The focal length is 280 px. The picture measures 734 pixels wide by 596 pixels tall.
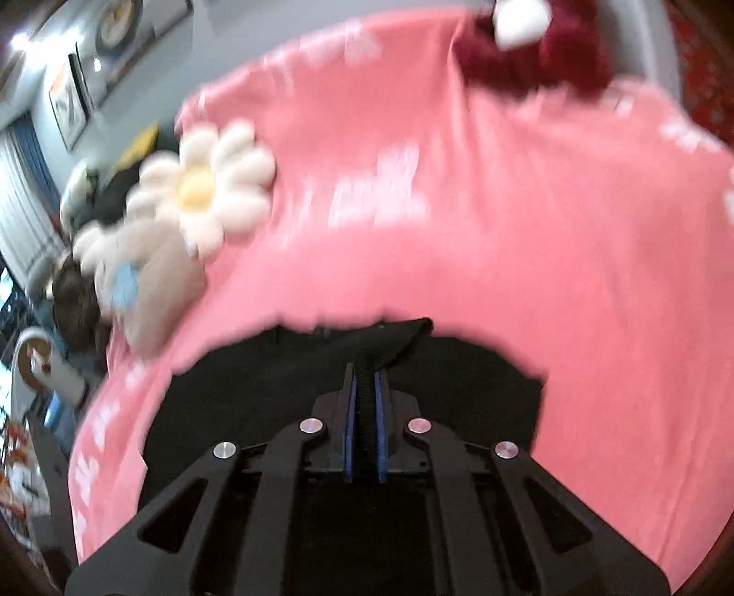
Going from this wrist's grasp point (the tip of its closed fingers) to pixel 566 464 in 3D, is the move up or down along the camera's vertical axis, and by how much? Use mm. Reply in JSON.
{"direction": "down", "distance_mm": 105}

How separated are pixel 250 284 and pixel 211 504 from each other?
1.572ft

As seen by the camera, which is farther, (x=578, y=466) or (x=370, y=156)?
(x=370, y=156)

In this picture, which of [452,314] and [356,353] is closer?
[356,353]

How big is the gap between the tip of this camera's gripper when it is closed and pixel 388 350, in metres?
0.076

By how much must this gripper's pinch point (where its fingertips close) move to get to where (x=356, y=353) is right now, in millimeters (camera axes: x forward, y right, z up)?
(80, -10, -7)

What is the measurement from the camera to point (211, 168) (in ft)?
2.431

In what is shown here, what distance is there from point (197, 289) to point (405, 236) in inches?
16.34

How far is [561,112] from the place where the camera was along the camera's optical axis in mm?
366

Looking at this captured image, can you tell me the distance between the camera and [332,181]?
2.251ft

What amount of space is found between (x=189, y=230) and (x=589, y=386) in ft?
2.753

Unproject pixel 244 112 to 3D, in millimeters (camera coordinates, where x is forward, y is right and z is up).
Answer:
(744, -420, 626)

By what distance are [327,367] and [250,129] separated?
2.838 ft

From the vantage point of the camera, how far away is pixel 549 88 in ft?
1.330

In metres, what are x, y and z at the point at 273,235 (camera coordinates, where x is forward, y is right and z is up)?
(0.638, -0.226, 0.144)

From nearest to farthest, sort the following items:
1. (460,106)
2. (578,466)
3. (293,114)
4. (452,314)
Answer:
1. (578,466)
2. (452,314)
3. (460,106)
4. (293,114)

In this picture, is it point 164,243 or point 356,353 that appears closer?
point 356,353

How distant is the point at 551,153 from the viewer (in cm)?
38.6

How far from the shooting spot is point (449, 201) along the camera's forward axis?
0.511 meters

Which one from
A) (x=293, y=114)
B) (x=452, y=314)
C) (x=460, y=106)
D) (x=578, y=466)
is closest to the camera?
(x=578, y=466)

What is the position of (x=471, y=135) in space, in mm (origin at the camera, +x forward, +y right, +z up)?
(546, 241, 373)

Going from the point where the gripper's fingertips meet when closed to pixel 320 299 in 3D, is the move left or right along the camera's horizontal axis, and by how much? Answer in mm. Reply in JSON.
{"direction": "left", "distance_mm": 65}

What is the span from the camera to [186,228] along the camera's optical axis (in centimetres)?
61.4

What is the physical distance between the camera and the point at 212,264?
0.621 m

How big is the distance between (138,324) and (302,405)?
486 mm

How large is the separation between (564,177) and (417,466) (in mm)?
491

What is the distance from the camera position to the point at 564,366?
0.747 feet
